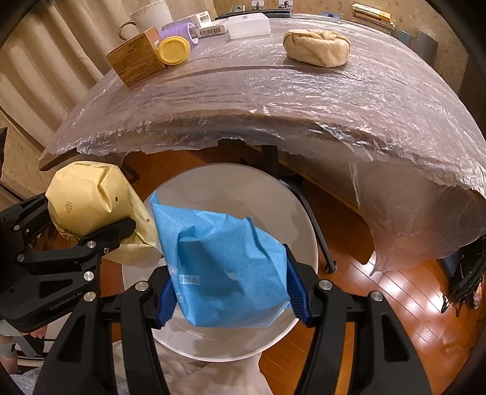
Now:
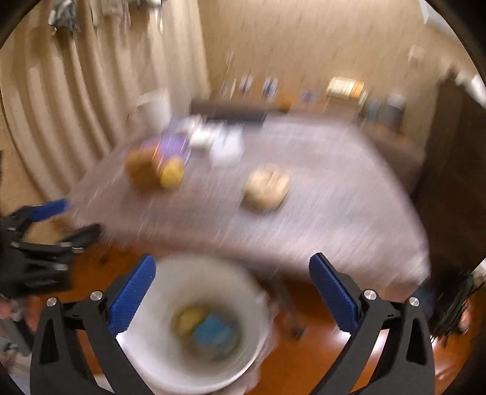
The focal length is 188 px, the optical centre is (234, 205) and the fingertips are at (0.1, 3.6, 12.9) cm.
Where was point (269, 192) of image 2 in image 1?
[331, 39]
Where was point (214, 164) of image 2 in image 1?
[234, 35]
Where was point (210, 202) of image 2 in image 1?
[235, 63]
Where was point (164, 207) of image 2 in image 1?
[164, 81]
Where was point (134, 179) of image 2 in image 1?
[123, 75]
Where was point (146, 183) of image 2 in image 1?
[139, 72]
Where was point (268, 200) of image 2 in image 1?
[331, 46]
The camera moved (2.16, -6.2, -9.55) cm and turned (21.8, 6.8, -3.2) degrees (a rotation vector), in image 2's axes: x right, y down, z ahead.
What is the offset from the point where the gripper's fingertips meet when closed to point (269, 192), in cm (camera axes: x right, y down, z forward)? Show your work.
Same point in image 1: (331, 39)
Lens distortion: too large to triangulate
Depth by eye ~ 23.0 cm
Right of the camera = (x - centre x) * depth / focal length = (269 - 234) * 23.0 / 188 = 4.3 cm
Down from the camera = (y - centre y) * depth / focal length = (192 - 205) * 23.0 / 188 = -1.6 cm
Offset = (right, down, depth) - fingertips = (4.3, -1.6, 23.0) - (0.1, 3.6, 12.9) = (4.2, -5.2, 10.1) cm
Is that point where the fingertips would close? no
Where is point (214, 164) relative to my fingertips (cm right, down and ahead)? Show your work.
Same point in image 1: (234, 35)
Lens distortion: too large to triangulate
Depth by eye ~ 32.6 cm
Right of the camera = (x - centre x) * depth / focal length = (214 - 234) * 32.6 / 188 = -3.5 cm
Down from the camera = (y - centre y) * depth / focal length = (164 - 205) * 32.6 / 188 = -7.1 cm
Offset = (right, down, depth) - fingertips = (-3.5, -7.1, 32.6) - (0.1, 3.6, 12.9) = (-3.6, -10.7, 19.7) cm
Is that point where the fingertips would close? no
